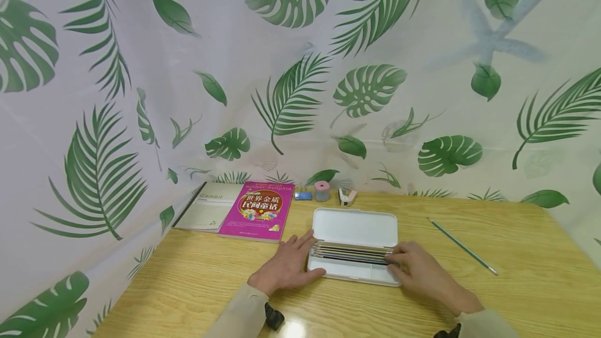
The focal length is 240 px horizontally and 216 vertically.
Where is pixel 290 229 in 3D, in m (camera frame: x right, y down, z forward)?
(-0.005, 0.182, 0.650)

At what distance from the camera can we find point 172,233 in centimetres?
66.3

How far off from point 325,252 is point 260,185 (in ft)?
1.055

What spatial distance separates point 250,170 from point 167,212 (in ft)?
0.865

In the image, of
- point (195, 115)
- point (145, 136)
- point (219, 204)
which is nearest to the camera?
point (145, 136)

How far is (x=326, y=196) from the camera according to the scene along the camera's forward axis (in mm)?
716

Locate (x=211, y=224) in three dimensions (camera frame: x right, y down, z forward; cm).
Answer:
(-22.1, 16.9, 66.7)

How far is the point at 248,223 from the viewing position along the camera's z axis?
2.147ft

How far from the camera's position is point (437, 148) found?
59.7 centimetres

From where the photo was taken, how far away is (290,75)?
53.1 centimetres

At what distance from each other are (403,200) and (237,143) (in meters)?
0.511

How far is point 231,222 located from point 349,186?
361 millimetres

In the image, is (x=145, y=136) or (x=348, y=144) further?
(x=348, y=144)

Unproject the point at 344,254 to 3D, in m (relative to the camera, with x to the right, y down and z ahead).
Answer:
(0.120, 0.221, 0.562)

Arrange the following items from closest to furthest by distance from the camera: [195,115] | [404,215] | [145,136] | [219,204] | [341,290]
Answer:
[145,136] → [341,290] → [195,115] → [404,215] → [219,204]

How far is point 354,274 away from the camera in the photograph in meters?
0.521

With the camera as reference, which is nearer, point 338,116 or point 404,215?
point 338,116

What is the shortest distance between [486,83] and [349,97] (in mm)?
264

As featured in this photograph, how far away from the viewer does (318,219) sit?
0.623 meters

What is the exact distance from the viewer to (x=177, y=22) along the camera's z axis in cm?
45.2

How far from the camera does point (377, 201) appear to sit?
71.0 cm

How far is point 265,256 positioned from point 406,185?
1.461 ft

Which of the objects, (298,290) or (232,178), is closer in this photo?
(298,290)
